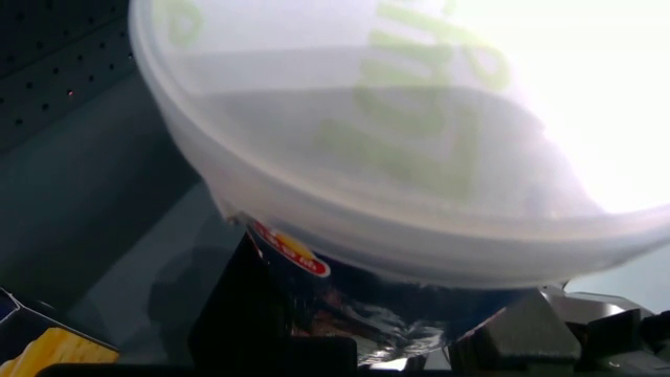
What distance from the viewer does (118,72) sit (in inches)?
14.09

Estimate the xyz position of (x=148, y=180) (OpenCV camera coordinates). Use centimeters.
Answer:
(-16.3, -1.1, 30.0)

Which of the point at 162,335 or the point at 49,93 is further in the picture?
the point at 49,93

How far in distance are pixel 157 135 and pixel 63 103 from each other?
90 millimetres

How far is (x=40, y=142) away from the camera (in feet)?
1.00

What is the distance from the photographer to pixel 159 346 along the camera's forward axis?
229 millimetres

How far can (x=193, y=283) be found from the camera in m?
0.26

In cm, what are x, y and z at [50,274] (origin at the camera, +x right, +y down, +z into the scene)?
(-20.4, 5.8, 24.5)

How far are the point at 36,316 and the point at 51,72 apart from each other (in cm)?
25.7

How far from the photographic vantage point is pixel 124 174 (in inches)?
11.82

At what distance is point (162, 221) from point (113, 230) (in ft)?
0.12

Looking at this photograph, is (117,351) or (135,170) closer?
(117,351)

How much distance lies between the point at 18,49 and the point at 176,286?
9.07 inches

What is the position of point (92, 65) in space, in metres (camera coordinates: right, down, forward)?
(-0.236, -0.123, 0.332)

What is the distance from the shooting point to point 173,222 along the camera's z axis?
0.28 m

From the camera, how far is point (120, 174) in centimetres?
30.0

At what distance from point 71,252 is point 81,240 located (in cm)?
1.1

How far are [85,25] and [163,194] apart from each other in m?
0.17

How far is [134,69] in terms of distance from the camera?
1.224ft

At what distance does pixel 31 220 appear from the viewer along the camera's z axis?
0.871 feet
